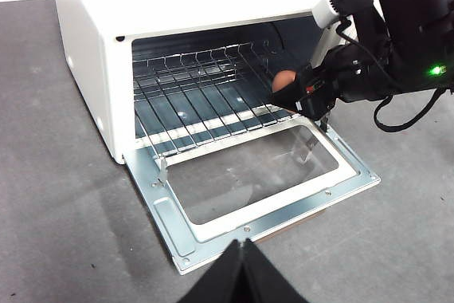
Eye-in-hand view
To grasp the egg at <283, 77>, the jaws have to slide right.
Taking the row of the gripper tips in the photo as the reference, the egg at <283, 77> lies above it.
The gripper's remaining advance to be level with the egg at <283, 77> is 14.3 inches.
